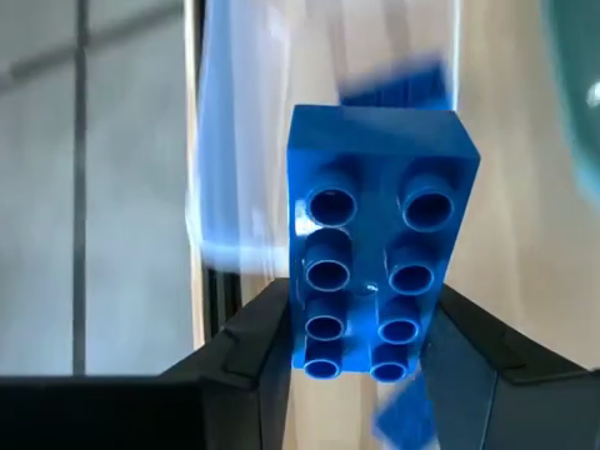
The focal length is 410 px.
Prompt: what is the distance from camera to the surface at (404, 334) minus the distance to the surface at (245, 358)
Tell me briefly.
Response: Roughly 2.4cm farther from the camera.

Prompt: Along the optical axis, what's the offset from the surface at (134, 48) to the surface at (4, 120)? Tell me briefly.
Response: Roughly 33.8cm farther from the camera.

Prompt: how far behind the surface at (574, 96), depth-wise, is the surface at (194, 61)? Tell me briefly.
Response: Around 11.2cm, I think.

Prompt: How far into the scene is the surface at (154, 111), counting from the camera? Tell me briefly.
Response: 154.7cm.

